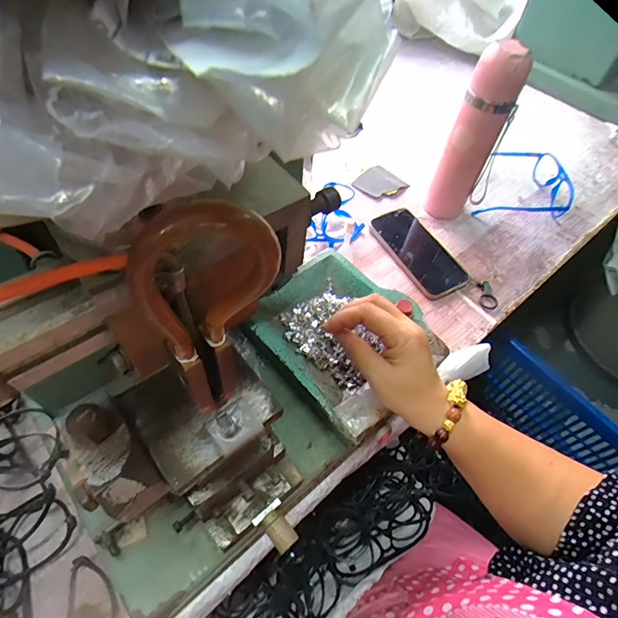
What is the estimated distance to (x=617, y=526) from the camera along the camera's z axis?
0.992 ft

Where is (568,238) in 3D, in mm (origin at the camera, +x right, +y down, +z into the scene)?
(424, -115, 637)

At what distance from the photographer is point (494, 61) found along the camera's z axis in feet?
1.479

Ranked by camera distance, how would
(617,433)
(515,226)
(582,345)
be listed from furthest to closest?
(582,345), (617,433), (515,226)

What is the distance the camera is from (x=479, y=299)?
54.5 cm

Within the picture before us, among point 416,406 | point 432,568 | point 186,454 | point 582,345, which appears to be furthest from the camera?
point 582,345

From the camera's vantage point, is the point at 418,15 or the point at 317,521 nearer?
the point at 317,521

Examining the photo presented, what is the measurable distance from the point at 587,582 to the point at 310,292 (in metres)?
0.333

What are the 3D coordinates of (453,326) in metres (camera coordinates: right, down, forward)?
(0.193, 0.023, 0.522)

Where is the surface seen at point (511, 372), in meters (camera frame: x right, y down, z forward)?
(0.492, 0.154, 0.949)

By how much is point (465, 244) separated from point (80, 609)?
0.614m

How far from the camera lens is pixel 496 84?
0.470 metres

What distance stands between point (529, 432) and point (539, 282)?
0.598m

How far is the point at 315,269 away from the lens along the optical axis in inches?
18.42

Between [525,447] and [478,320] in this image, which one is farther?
[478,320]

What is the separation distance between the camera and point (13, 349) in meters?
0.134

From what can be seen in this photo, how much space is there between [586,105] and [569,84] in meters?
0.060

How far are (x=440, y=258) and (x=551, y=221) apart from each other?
9.24 inches

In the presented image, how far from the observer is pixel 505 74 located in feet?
1.474

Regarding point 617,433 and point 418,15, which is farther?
point 418,15

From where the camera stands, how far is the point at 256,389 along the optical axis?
256 mm

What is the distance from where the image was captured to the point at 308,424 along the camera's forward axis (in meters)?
0.388

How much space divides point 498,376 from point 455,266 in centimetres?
54.2
